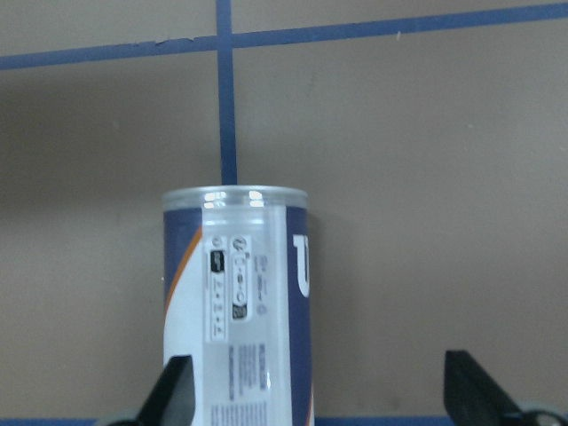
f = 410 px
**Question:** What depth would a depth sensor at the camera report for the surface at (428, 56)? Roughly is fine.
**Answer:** About 25 centimeters

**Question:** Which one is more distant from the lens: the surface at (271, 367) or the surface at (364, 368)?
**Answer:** The surface at (364, 368)

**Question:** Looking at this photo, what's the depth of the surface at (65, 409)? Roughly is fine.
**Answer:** About 26 centimeters

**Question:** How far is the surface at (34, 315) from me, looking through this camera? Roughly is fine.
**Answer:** About 27 centimeters

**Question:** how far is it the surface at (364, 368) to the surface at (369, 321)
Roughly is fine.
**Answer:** About 3 centimeters

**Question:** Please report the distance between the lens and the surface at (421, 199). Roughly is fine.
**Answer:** About 24 centimeters

